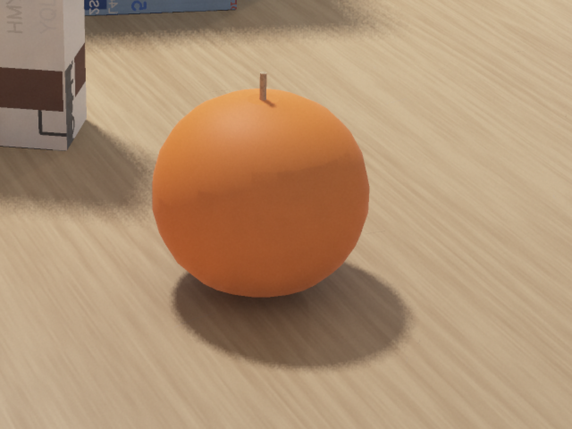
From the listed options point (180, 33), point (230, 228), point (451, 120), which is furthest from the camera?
point (180, 33)

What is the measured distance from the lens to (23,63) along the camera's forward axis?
29.44 inches

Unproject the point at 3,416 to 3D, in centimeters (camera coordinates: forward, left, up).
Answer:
(56.3, 9.2, -6.6)

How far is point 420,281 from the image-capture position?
659 millimetres

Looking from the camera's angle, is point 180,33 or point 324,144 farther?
point 180,33

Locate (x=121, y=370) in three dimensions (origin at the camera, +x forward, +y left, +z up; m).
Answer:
(0.592, 0.056, -0.053)

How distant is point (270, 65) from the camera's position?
2.859ft

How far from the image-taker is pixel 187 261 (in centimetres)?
62.2

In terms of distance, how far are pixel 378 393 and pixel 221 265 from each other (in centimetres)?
7.5

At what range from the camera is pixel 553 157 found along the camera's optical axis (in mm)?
773

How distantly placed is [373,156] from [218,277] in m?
0.169

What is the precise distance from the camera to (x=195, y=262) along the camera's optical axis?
24.31 inches

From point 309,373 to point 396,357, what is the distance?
3.3 centimetres

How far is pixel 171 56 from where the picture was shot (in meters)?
0.879

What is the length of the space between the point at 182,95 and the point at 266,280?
23.4 centimetres

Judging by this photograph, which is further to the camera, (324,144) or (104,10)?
(104,10)

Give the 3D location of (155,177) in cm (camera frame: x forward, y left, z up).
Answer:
(62.8, 4.8, 1.4)

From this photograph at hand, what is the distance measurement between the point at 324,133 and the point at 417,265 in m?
0.083

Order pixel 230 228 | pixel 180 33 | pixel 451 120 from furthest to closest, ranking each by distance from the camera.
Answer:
pixel 180 33, pixel 451 120, pixel 230 228

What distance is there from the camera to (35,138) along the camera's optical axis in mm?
762

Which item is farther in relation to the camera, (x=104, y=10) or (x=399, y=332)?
(x=104, y=10)

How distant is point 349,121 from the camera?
806 mm

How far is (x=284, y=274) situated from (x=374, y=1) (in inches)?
15.29
